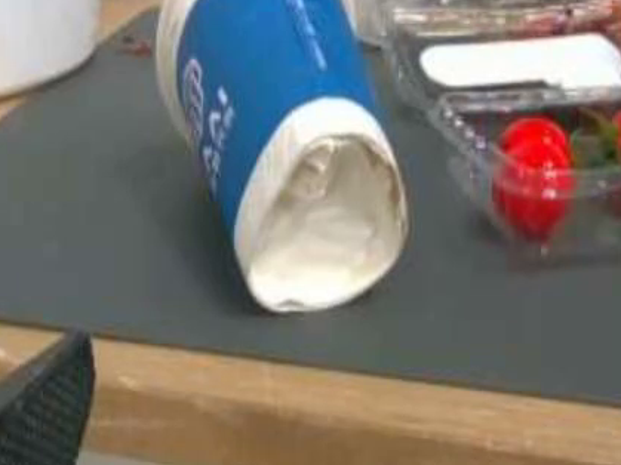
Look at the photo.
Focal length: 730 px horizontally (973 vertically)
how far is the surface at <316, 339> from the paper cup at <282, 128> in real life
~54 millimetres
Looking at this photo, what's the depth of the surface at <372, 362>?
~231 millimetres
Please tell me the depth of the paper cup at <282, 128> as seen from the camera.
~233 millimetres
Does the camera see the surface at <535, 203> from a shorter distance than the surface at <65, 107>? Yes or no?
Yes
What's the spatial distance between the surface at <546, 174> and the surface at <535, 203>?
~16 millimetres
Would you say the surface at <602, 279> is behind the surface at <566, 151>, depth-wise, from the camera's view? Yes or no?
No
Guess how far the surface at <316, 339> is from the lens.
~240 millimetres
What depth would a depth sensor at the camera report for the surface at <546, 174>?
~270 millimetres
